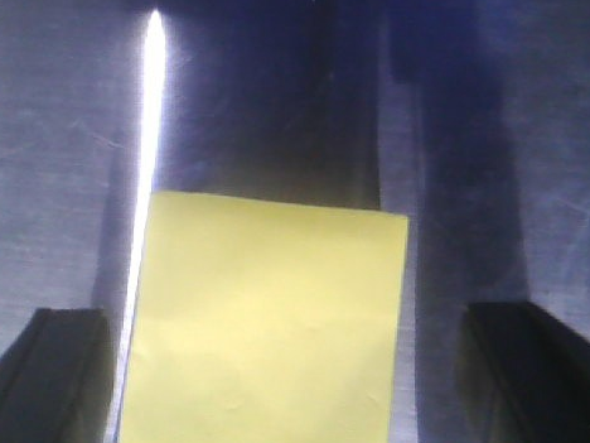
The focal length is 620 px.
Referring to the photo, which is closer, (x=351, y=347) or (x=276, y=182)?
(x=351, y=347)

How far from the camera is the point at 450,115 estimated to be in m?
0.202

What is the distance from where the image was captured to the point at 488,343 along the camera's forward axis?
0.097 meters

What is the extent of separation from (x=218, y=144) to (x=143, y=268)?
2.77 inches

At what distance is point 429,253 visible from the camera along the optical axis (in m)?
0.203

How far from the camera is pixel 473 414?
10.5 centimetres

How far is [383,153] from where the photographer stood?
20.3 centimetres

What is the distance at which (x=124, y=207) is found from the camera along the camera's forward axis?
206 millimetres

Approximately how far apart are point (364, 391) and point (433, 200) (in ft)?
0.257

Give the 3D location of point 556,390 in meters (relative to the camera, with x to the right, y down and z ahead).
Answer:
(0.035, 0.022, 0.086)

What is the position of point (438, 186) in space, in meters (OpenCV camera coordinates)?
(0.046, -0.012, 0.202)

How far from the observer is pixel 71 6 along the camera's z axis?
0.206 m

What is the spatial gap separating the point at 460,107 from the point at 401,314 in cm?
6.9

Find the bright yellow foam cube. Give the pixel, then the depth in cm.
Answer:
[266, 337], 14.7 cm

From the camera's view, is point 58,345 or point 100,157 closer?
point 58,345

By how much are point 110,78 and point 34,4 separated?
37 millimetres

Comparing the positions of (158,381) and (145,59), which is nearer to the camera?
(158,381)

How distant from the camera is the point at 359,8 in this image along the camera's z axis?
20.3 cm
